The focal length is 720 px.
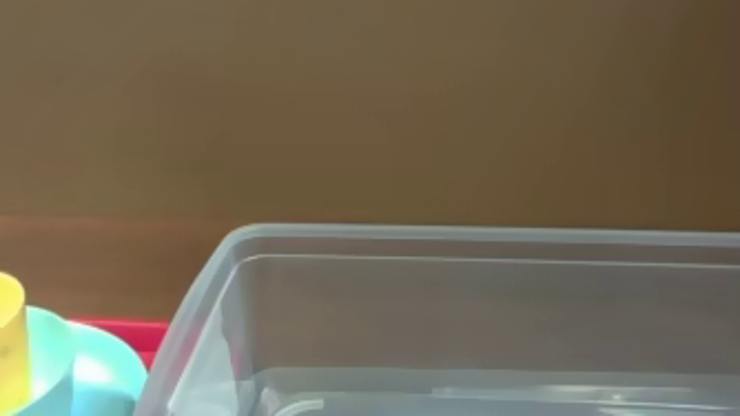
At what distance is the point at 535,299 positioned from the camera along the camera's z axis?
0.384 m

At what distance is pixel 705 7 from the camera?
0.546 meters

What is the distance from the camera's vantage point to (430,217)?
621mm

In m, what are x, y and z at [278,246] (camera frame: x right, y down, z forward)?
(-0.048, 0.020, 0.365)

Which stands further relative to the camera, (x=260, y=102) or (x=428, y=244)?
(x=260, y=102)

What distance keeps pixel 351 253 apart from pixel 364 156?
24.0cm

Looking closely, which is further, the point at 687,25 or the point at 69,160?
the point at 69,160

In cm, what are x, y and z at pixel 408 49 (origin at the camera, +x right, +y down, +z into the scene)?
(2.8, -12.1, 56.5)

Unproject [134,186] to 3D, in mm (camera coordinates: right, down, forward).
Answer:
(-209, -19, 621)

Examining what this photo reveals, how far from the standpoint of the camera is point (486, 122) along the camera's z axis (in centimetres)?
58.6

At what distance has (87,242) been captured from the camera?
1.929 feet

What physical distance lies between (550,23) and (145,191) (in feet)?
1.178

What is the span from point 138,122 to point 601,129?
375 millimetres

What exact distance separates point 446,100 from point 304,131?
0.116m

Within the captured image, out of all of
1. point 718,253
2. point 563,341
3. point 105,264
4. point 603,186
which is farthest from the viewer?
point 603,186

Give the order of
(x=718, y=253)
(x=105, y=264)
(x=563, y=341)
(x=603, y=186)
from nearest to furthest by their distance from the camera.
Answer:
(x=718, y=253) → (x=563, y=341) → (x=105, y=264) → (x=603, y=186)

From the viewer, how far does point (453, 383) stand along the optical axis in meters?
0.408

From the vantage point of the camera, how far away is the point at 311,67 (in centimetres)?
57.3

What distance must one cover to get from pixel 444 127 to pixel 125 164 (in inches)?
10.79

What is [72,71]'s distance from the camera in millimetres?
582

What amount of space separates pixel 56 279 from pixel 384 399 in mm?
282

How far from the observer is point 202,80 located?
0.580 m

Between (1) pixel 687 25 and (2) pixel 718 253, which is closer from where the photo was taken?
(2) pixel 718 253
